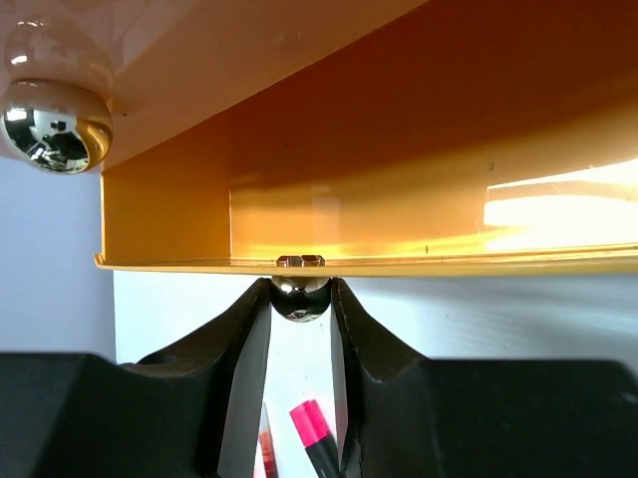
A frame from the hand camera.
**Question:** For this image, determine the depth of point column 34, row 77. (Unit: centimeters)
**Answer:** Its depth is about 10.4 cm.

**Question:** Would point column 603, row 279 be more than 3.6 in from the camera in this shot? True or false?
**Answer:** True.

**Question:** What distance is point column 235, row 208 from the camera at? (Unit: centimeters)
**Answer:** Close to 25.3 cm.

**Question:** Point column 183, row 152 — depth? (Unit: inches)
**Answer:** Point column 183, row 152 sits about 8.8 in away.

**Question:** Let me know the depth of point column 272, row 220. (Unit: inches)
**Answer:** Maybe 9.6 in.

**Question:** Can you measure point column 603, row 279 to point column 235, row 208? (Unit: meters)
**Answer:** Just about 0.207 m.

